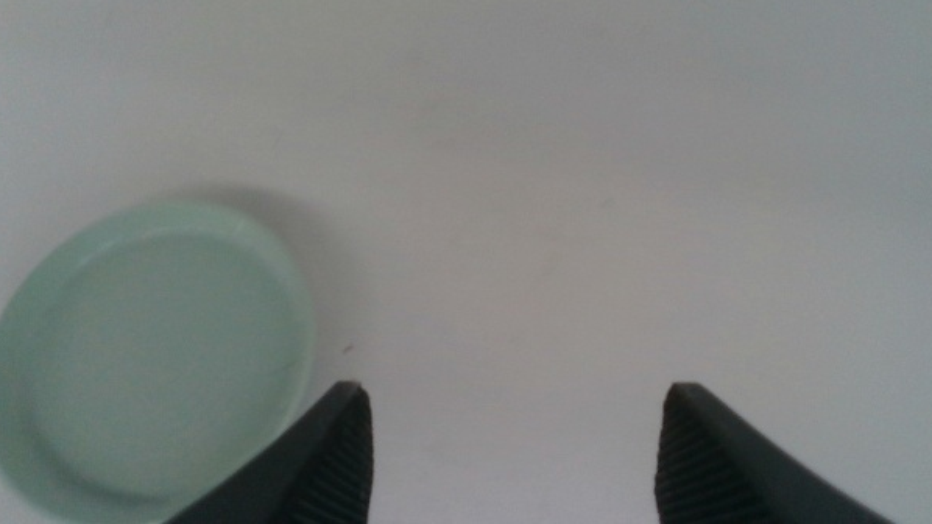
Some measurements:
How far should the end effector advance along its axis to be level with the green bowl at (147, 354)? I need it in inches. Approx. 11.0in.
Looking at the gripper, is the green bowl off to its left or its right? left
